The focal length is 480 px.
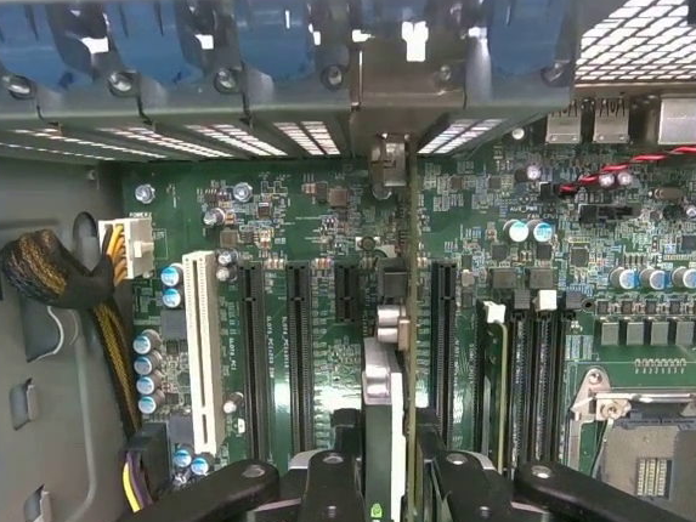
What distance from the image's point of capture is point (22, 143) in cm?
12.9

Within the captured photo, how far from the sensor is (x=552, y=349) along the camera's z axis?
20.3 cm

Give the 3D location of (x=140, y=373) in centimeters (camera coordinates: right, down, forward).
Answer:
(-9.1, 4.9, 21.0)

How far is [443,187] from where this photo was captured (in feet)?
0.661

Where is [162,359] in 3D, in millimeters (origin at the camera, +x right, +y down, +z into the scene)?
(-83, 44, 215)

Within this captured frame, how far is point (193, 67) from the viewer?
8.5 centimetres

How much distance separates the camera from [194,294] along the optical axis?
0.199 meters

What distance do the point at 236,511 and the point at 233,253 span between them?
13.3 cm

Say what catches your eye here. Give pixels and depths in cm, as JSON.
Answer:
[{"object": "blue slot clips", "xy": [150, 33], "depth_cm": 7.8}, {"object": "gpu", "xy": [384, 391], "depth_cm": 13.6}, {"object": "green motherboard", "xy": [648, 270], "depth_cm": 19.9}]

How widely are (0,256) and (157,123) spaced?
0.263ft

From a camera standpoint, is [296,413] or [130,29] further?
[296,413]

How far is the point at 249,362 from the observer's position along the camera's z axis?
213mm

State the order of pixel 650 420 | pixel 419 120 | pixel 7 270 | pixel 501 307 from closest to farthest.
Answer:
1. pixel 419 120
2. pixel 7 270
3. pixel 501 307
4. pixel 650 420

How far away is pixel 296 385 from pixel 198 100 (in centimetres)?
14.9

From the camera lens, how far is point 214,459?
0.220m

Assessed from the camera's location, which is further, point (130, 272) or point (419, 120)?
point (130, 272)

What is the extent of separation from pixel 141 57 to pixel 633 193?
19.4cm

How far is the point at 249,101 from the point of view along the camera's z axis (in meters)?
0.094
